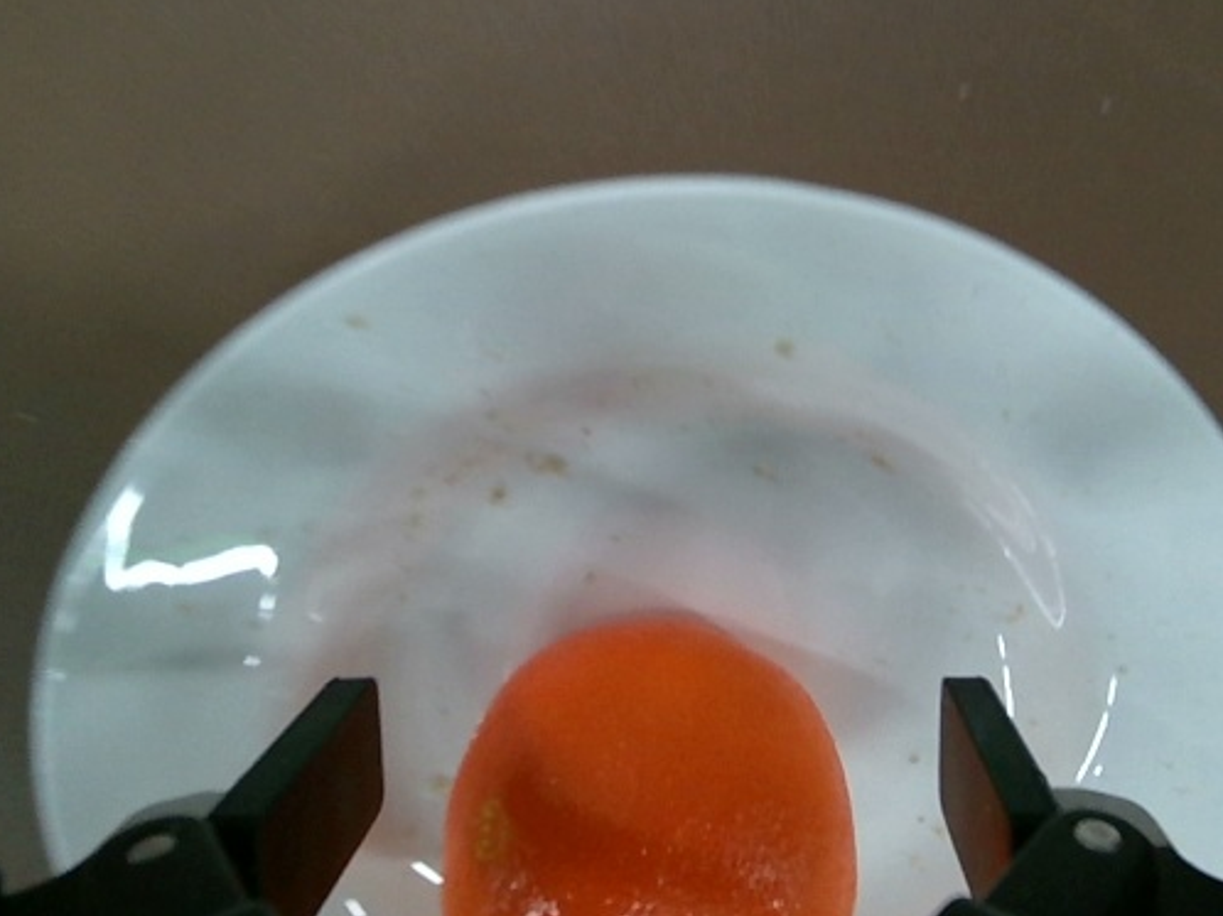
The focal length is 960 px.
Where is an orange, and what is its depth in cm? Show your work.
Position in the image: (652, 772)
Edge pixels: (462, 766), (841, 766)
Size in pixels = 841 - 462 = 379 px
Actual size: about 6.3 cm
Distance = focal length * actual size / size in pixels = 960 * 6.3 / 379 = 16.0 cm
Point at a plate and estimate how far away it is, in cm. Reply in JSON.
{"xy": [809, 416], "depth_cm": 17.3}
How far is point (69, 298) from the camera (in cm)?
16.9
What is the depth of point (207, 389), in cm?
15.4
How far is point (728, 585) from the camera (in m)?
0.184
